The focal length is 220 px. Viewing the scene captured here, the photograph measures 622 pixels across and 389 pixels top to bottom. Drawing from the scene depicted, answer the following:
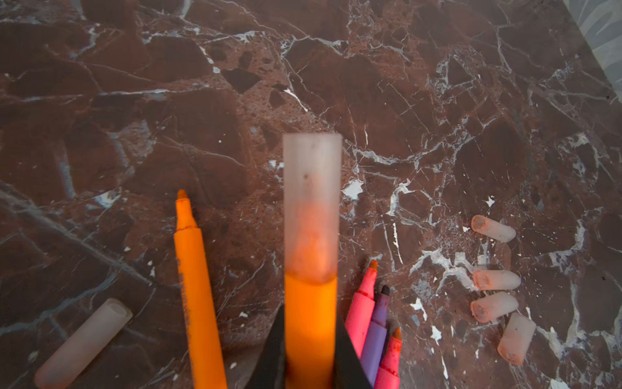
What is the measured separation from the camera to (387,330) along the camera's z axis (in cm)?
16.2

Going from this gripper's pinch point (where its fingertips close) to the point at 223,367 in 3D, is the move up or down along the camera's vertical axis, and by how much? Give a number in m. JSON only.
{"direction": "down", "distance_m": 0.043}

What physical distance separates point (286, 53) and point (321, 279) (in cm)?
21.0

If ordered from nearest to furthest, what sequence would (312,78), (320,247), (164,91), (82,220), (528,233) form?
(320,247), (82,220), (164,91), (312,78), (528,233)

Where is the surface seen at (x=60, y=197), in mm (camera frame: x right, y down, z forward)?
(-150, 2, 131)

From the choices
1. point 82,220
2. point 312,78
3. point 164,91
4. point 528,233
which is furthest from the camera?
point 528,233

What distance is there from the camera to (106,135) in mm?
147

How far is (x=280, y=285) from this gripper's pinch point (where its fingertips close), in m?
0.061

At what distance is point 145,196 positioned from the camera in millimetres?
143

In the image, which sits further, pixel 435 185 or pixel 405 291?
pixel 435 185

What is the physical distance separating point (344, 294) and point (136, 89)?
209 millimetres

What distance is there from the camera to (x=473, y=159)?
239mm

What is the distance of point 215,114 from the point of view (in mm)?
172

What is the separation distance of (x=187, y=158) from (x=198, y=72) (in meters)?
0.072

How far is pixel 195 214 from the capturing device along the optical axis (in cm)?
14.9

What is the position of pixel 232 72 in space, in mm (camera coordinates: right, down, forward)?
(-66, -97, 187)

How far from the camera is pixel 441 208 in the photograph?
0.208 metres

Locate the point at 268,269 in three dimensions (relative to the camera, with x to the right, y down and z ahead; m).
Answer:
(-0.029, 0.049, 0.152)

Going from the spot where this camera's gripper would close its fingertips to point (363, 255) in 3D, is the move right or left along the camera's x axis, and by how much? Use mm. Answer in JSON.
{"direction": "right", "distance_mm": 44}

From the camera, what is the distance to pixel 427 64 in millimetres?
263

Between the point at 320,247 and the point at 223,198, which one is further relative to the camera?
the point at 223,198

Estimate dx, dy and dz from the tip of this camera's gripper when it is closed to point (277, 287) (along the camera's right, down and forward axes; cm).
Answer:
(-2.2, 0.9, 5.6)

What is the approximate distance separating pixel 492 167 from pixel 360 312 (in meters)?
0.222

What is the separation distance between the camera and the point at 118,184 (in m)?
0.141

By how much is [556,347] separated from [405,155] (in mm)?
215

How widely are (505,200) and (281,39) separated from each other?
0.282 meters
